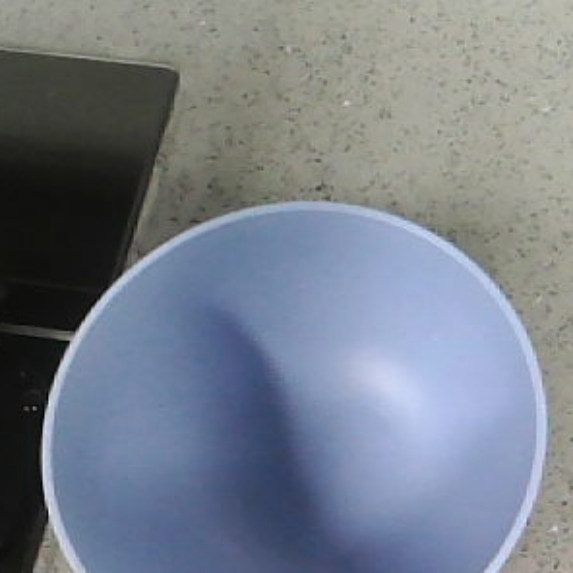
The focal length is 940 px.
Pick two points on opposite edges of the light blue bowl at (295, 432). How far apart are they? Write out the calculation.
True size ≈ 15.2 cm
Edges: (86, 322), (506, 555)
Size in pixels = sqrt((506 - 86)^2 + (555 - 322)^2) = 480 px
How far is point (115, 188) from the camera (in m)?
0.40
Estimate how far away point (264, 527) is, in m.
0.34
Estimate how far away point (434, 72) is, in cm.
42.1
